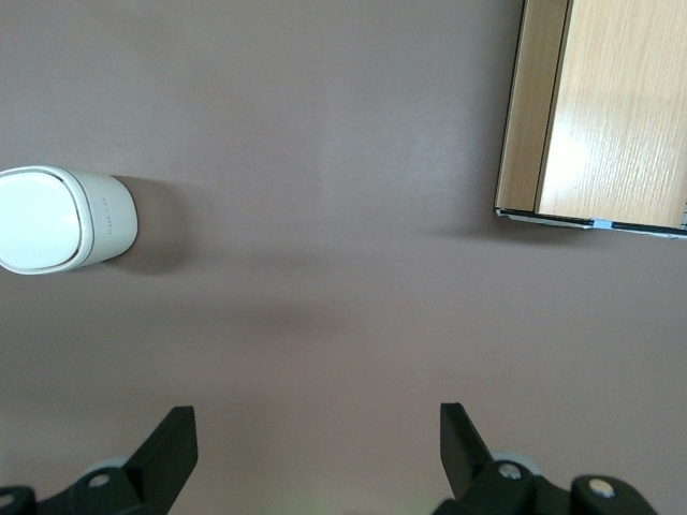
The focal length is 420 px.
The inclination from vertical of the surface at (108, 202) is 3°.
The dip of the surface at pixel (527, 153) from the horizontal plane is 89°.
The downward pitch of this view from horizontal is 80°.
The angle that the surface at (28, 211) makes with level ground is 1°.
